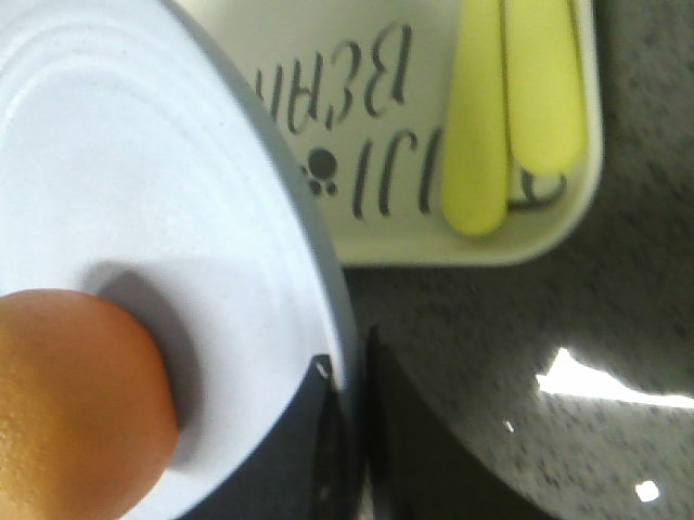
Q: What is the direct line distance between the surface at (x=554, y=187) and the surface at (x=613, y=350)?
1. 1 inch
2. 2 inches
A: 2. 2 inches
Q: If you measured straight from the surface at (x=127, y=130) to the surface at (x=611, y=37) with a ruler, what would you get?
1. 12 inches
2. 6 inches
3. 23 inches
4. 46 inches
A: 2. 6 inches
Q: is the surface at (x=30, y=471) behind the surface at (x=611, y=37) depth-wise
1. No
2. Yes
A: 1. No
